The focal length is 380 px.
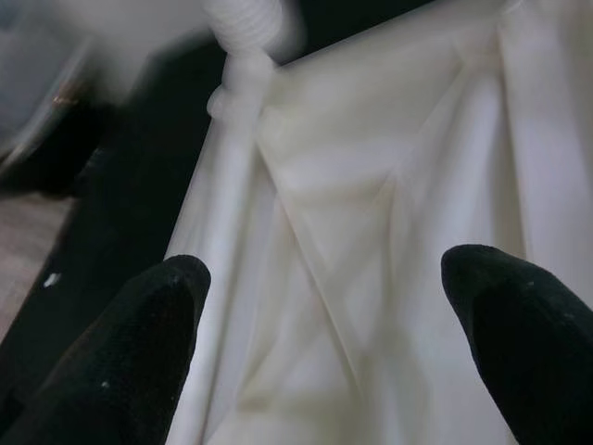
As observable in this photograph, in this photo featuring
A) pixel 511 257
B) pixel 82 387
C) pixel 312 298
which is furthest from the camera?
pixel 312 298

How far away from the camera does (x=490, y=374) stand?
8.0 centimetres

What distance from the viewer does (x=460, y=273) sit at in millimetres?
91

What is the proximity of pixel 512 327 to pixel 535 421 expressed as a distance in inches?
0.64

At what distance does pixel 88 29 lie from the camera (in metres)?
0.824

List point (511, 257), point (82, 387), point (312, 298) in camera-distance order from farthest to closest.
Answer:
point (312, 298)
point (511, 257)
point (82, 387)

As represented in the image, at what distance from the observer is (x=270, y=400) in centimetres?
22.3

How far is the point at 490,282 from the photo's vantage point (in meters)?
0.079

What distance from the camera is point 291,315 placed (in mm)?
245

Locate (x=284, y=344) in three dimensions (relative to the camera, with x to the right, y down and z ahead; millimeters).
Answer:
(-9, 78, 236)

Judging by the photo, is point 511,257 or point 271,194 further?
point 271,194

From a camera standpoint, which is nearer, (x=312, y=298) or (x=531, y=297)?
(x=531, y=297)

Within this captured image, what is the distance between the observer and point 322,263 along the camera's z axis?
24.8 centimetres

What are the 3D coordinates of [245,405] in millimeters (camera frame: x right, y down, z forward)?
(-34, 114, 232)

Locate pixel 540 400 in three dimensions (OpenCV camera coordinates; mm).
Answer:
(43, 32, 67)

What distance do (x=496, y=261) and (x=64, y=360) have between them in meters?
0.086

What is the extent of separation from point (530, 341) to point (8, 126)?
97.6 centimetres

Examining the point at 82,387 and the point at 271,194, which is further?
the point at 271,194

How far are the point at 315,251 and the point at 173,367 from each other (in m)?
0.185

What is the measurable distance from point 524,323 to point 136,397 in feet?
0.231

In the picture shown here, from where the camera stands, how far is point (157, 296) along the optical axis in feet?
0.247

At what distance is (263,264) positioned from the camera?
281 mm
